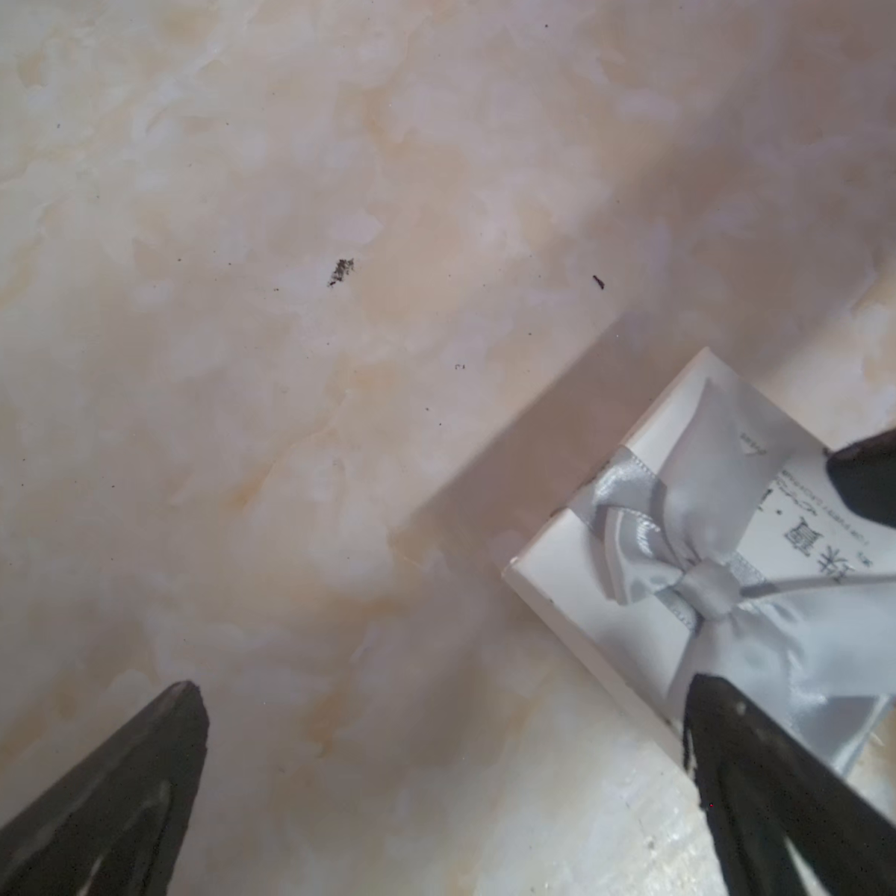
**Question:** Give me the fingertip distance to the white bow box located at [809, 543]. (Unit: inches) Digits only.
**Answer:** 3.6

**Question:** Distance from the end of the fingers to the silver bow, please. (Unit: inches) Digits only.
**Answer:** 3.3

